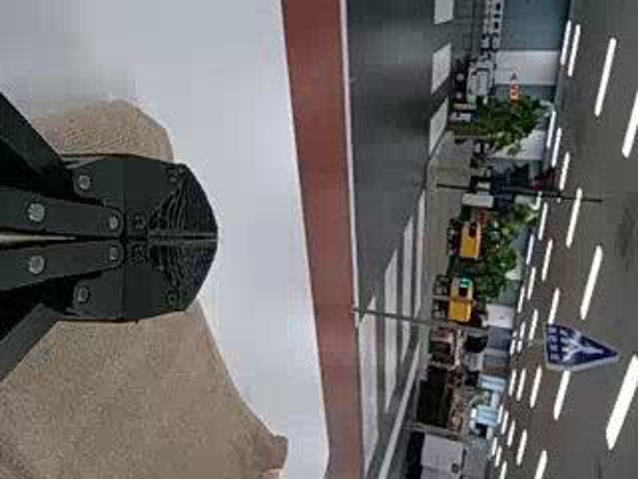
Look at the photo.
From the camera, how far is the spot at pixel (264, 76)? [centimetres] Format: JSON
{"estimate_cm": 43.4}

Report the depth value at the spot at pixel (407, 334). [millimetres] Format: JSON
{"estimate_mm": 6685}

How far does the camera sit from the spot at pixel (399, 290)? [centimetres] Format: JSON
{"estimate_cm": 565.5}

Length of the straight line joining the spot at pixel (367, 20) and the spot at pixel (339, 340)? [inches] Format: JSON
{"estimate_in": 101.2}

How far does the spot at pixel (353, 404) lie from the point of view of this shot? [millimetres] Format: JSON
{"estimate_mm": 4236}

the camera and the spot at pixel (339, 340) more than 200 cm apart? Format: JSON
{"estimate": true}

